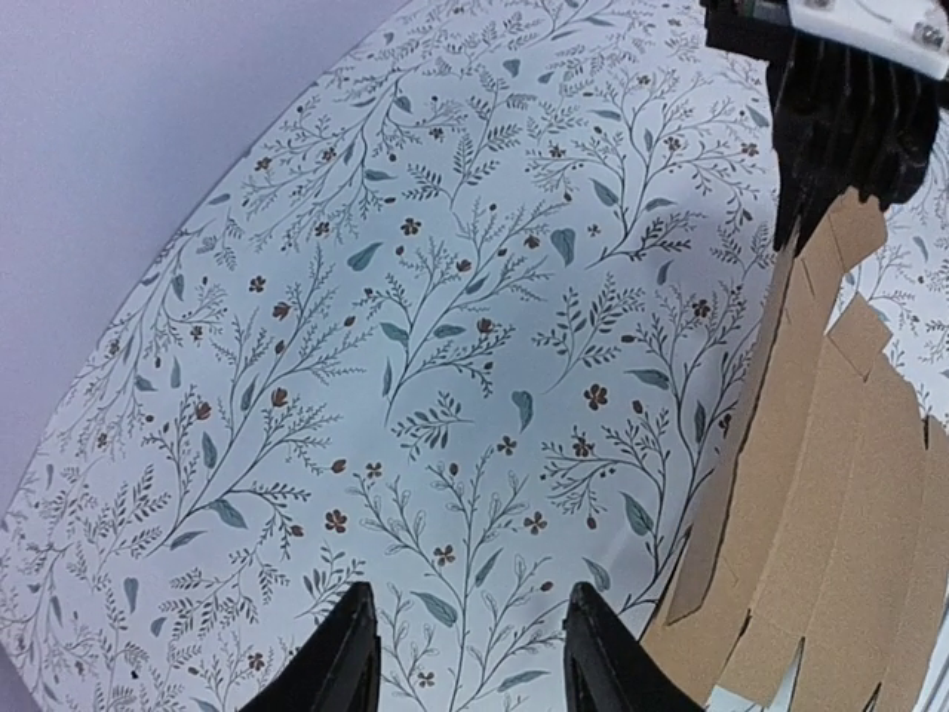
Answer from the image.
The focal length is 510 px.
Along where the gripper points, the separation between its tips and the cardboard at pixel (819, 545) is 8.4 centimeters.
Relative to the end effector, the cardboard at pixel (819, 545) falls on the right.
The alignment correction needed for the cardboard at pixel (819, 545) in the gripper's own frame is 18.3 centimeters right and 9.5 centimeters down.
